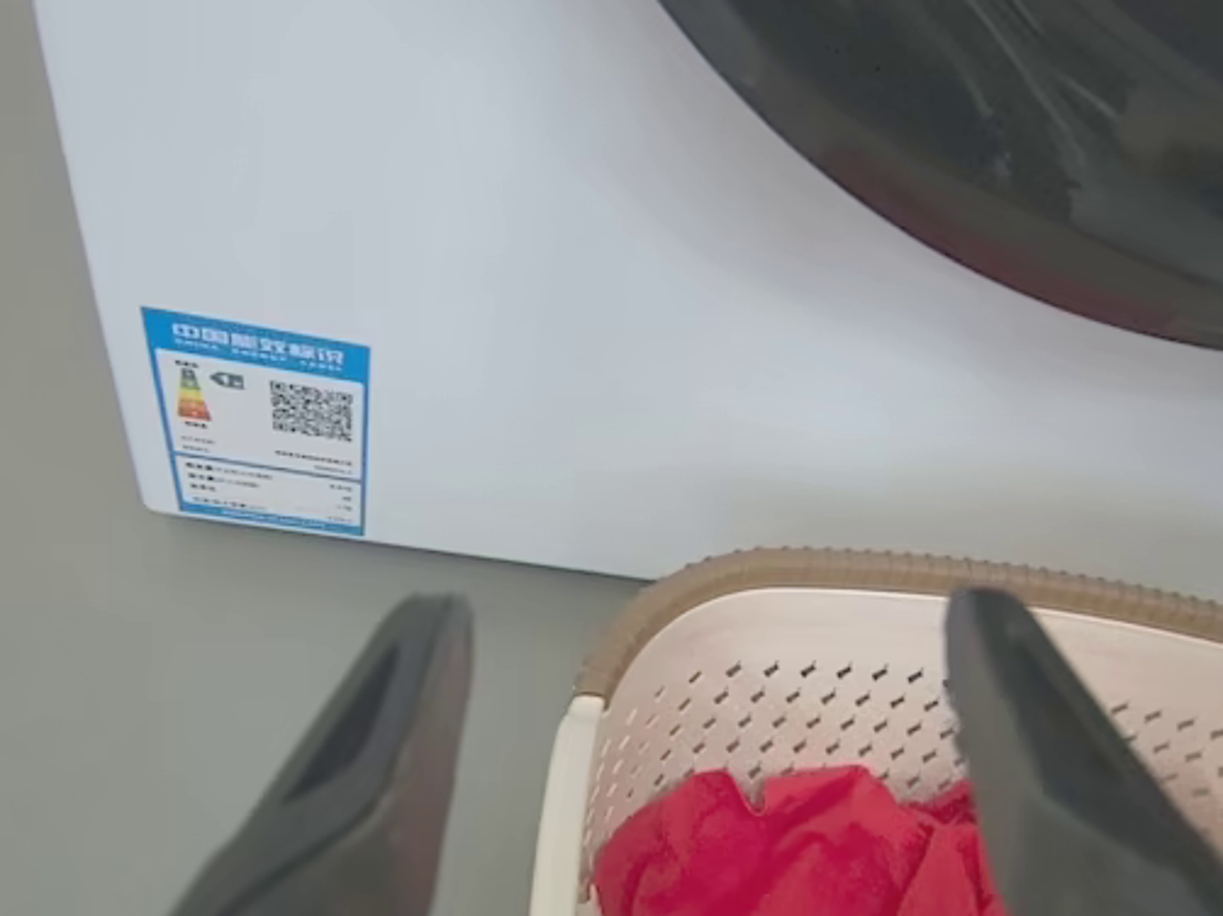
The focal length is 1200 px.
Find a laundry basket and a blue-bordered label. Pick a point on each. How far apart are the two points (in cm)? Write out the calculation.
Laundry basket: pixel (758, 676), depth ≈ 38.7 cm
Blue-bordered label: pixel (259, 391), depth ≈ 39.4 cm
Gap across the image ≈ 18.9 cm
Depth gap = 39.4 - 38.7 = 0.7 cm
Straight-line distance = √(gap across the image² + depth gap²) = √(18.9² + 0.7²) = 18.9 cm
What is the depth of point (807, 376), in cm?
36.8
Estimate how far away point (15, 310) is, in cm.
51.5
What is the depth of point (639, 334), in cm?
36.0
